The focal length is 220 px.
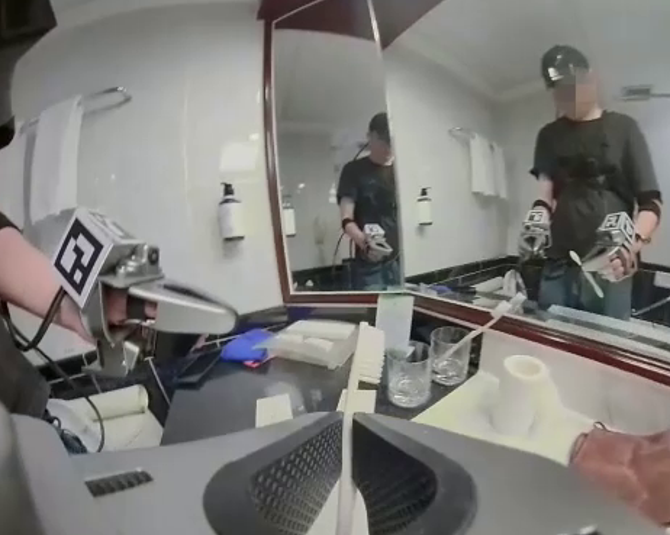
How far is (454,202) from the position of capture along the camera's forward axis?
42.38 inches

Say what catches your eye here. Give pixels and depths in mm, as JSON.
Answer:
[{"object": "white toothbrush", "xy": [373, 355], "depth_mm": 123}]

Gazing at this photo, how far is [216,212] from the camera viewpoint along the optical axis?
2.005 feet

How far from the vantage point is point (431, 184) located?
989mm

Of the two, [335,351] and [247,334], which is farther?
[247,334]

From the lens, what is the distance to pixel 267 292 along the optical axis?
0.69m

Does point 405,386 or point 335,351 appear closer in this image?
point 405,386

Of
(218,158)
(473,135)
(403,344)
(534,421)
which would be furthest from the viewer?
(473,135)

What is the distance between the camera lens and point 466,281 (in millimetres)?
1190

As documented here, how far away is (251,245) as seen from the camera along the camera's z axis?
662 millimetres

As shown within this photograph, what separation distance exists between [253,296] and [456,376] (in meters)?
0.60

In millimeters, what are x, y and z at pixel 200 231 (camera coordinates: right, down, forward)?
(-392, -114, 595)

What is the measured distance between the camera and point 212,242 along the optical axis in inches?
24.04

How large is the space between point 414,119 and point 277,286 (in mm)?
983

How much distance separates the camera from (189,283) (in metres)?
0.58

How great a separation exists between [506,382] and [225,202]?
2.368ft

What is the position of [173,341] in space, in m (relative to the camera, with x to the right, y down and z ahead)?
(-0.177, 0.074, 0.199)

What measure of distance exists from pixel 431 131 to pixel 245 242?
3.378 ft
